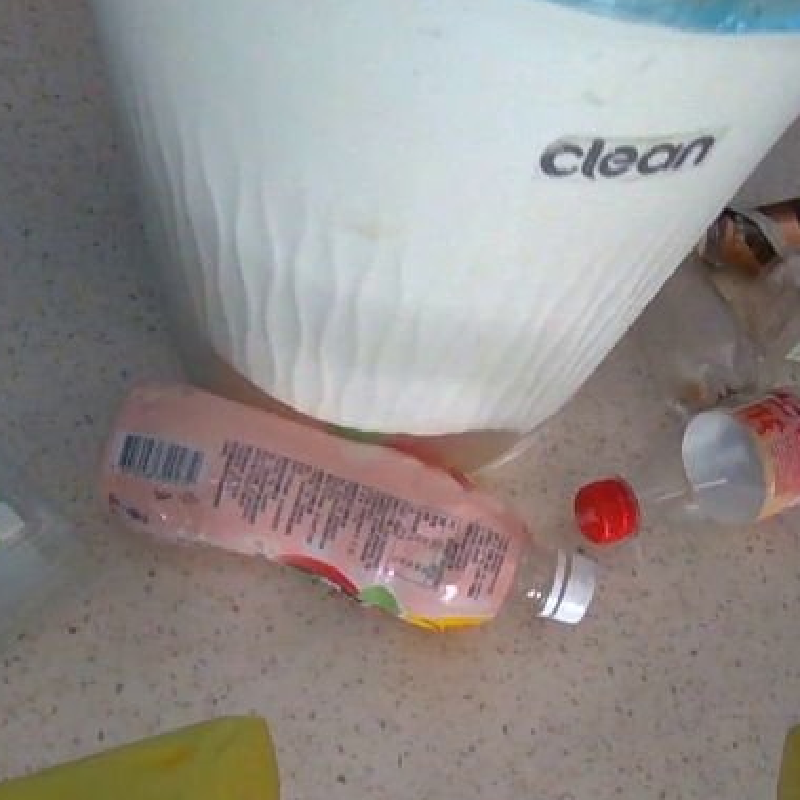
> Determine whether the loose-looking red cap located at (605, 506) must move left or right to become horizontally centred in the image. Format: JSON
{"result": "left"}
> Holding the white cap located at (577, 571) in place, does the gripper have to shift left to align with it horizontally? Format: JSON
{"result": false}
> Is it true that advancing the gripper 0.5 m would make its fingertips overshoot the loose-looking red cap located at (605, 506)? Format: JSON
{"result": true}
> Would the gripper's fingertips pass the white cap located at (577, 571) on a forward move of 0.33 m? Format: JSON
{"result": true}
